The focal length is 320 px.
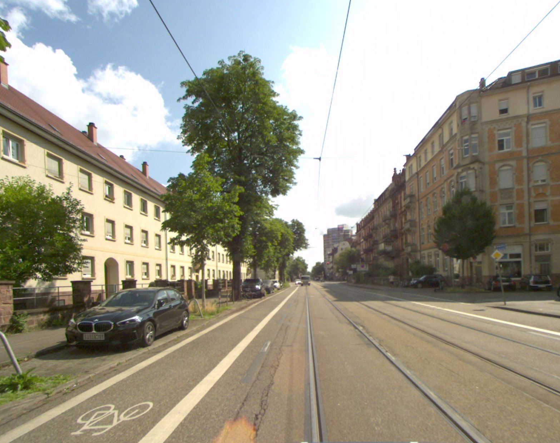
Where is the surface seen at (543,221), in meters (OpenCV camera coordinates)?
(28.98, -0.04, 34.01)

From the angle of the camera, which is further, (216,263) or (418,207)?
(216,263)

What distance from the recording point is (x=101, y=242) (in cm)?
2495

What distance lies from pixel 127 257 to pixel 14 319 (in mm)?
18604

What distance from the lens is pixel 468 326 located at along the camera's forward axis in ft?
30.0

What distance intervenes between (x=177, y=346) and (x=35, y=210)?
9.25 meters

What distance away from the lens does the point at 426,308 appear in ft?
47.0

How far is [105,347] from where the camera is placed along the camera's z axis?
286 inches

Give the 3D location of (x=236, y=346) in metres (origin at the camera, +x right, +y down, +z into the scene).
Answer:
(-1.11, 3.21, 8.03)

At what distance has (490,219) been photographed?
2708cm

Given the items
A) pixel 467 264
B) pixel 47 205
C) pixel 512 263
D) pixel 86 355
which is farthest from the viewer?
pixel 467 264

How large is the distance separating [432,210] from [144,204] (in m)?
34.6

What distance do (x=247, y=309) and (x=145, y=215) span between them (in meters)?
17.9

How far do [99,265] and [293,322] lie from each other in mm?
18336

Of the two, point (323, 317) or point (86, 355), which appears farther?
point (323, 317)

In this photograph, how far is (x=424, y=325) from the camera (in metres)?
9.82

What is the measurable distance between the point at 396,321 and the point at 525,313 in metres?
5.41

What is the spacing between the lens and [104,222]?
2559 centimetres

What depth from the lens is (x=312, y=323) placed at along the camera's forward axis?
37.0 ft

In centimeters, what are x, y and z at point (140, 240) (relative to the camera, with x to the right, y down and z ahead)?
(-1243, 195, 3059)

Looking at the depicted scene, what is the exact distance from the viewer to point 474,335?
7.92 metres

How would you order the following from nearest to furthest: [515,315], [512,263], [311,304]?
[515,315] → [311,304] → [512,263]

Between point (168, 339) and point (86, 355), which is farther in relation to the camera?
point (168, 339)
